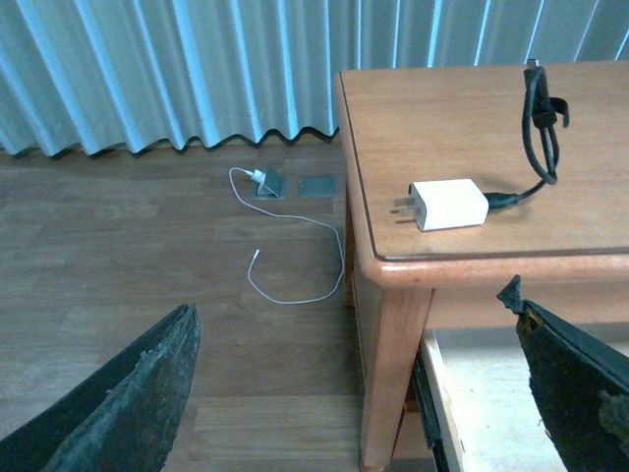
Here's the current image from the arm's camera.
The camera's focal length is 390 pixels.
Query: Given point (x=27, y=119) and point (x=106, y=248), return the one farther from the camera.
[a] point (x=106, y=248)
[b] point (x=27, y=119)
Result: b
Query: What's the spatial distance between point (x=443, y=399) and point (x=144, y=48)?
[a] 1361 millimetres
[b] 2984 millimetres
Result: a
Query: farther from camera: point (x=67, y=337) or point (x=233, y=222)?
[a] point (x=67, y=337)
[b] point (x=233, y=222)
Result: b
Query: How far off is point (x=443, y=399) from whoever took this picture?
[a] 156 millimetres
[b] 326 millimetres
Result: b
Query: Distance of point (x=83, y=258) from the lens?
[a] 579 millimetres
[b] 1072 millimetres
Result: b
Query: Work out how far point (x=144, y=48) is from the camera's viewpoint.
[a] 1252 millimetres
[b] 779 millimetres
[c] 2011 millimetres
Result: a
